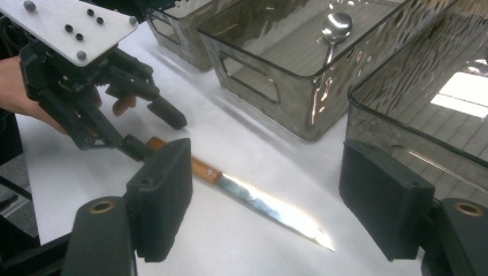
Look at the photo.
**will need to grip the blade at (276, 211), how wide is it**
Approximately 1.5 centimeters

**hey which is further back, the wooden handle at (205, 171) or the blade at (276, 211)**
The wooden handle

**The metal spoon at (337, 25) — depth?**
Approximately 30.0 centimeters

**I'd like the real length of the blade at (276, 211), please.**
Approximately 10.3 centimeters

